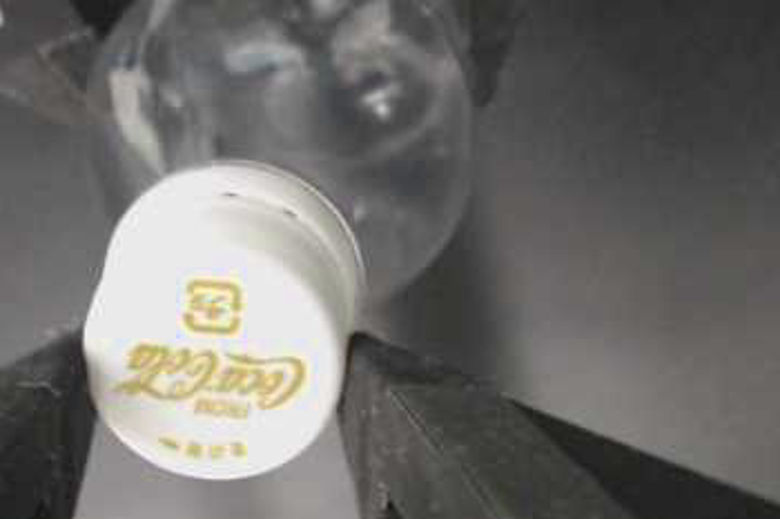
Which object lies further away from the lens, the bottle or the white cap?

the bottle

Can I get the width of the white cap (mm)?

28 millimetres

